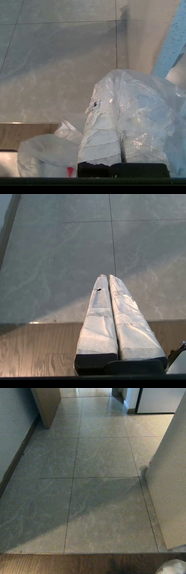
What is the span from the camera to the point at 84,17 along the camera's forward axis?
3.313 feet

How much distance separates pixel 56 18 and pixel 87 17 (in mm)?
195

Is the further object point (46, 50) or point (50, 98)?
point (46, 50)

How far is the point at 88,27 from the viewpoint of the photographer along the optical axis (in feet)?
3.196

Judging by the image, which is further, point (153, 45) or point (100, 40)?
point (100, 40)

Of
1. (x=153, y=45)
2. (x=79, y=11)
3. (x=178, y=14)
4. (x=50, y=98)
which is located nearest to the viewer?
(x=178, y=14)

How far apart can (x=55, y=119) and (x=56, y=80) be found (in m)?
0.198

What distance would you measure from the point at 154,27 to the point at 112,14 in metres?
0.762

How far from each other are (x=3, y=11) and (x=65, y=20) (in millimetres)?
440

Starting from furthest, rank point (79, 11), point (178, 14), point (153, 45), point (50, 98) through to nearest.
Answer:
point (79, 11) > point (50, 98) > point (153, 45) > point (178, 14)

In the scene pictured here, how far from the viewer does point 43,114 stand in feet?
2.528

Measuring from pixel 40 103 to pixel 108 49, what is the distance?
1.473ft

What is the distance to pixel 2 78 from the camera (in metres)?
0.875

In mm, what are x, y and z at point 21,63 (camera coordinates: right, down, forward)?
(-382, -161, 905)

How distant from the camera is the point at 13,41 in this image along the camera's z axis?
975mm

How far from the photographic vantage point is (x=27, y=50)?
940 mm

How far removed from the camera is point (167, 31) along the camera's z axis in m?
0.250

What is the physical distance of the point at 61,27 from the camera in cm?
99.2

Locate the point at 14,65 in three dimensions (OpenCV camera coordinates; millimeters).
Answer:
(-420, -146, 902)

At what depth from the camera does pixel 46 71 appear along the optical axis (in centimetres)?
86.9

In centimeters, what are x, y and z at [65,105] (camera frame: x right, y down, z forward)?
(-13.0, 5.6, 78.1)

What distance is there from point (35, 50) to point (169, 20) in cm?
82.9
